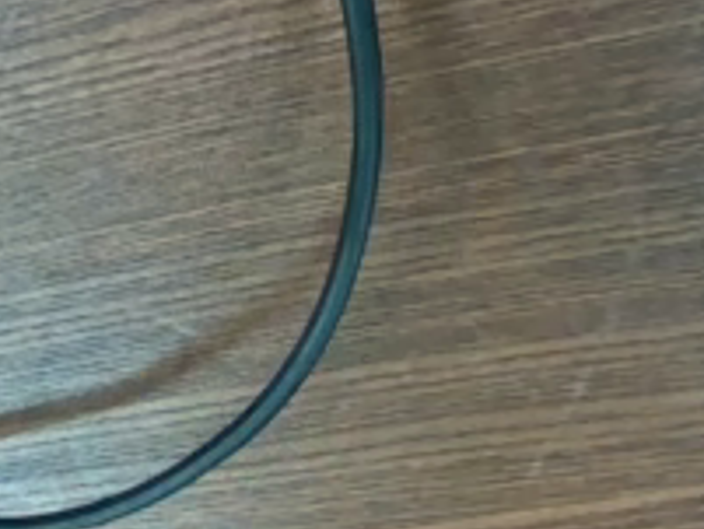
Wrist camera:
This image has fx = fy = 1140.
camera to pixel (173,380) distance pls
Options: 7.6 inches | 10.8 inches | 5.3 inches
7.6 inches

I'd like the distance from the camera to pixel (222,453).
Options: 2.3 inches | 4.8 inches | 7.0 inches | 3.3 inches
7.0 inches

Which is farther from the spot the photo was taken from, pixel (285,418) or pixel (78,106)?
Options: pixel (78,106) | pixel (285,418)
pixel (285,418)

